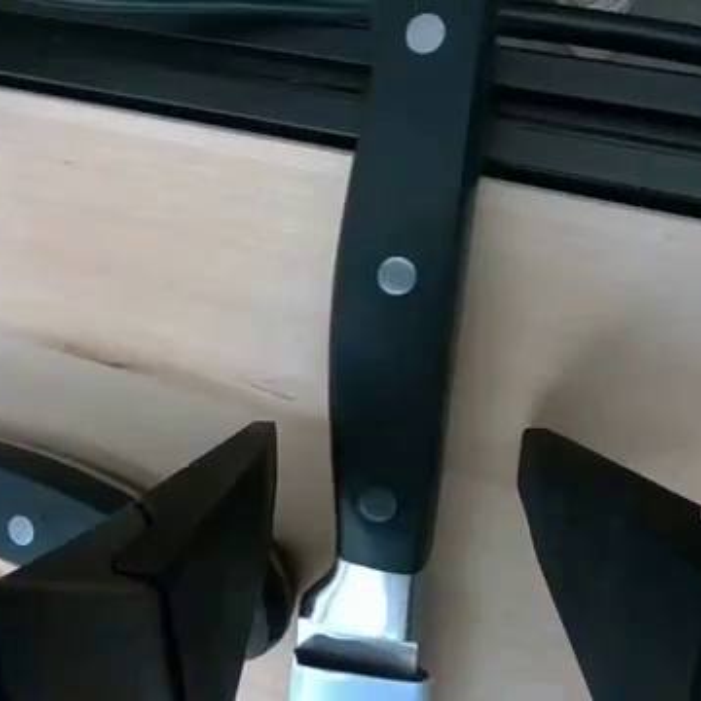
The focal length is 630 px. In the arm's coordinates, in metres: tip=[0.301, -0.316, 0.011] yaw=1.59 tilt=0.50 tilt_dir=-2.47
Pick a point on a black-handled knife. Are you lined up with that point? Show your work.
Black-handled knife: at (0, 495)
Where the gripper would land: (407, 466)
Offset right in the picture ≈ -0.068 m
Offset up in the picture ≈ -0.006 m
Picture right, in the arm's axes = (cos(yaw), sin(yaw)) = (cos(1.59), sin(1.59)) = (-0.019, 1.000)
Picture up, in the arm's axes = (-sin(yaw), cos(yaw)) = (-1.000, -0.019)
Move = offset right * picture right + offset up * picture up = -0.068 * (-0.019, 1.000) + (-0.006) * (-1.000, -0.019) = (0.007, -0.068) m
Goal = tip + move = (0.301, -0.316) + (0.007, -0.068) = (0.308, -0.384) m
Length of the move = sqrt(0.007^2 + (-0.068)^2) = 0.068 m
Lined up (within 0.02 m)? 0.068 >= 0.02, so no
